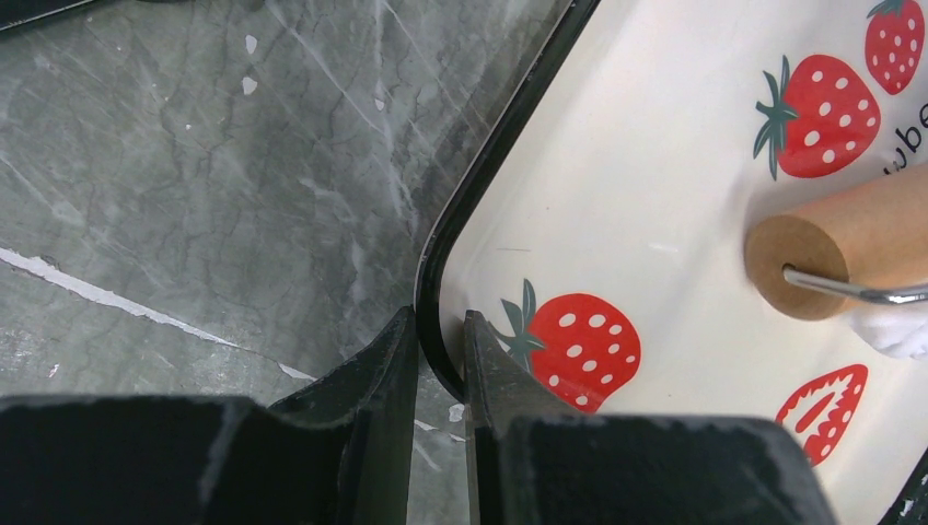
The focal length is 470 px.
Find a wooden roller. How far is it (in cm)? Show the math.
Pixel: (851, 237)
Edges: (829, 197), (861, 284)
Span in pixels = sqrt((861 - 829)**2 + (284 - 197)**2) = 93 px
Physical span ~ 3.2 cm
Depth = focal length * physical span / span in pixels = 470 * 3.2 / 93 = 16.2 cm
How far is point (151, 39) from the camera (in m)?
0.12
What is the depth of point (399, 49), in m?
0.14
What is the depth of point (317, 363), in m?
0.15
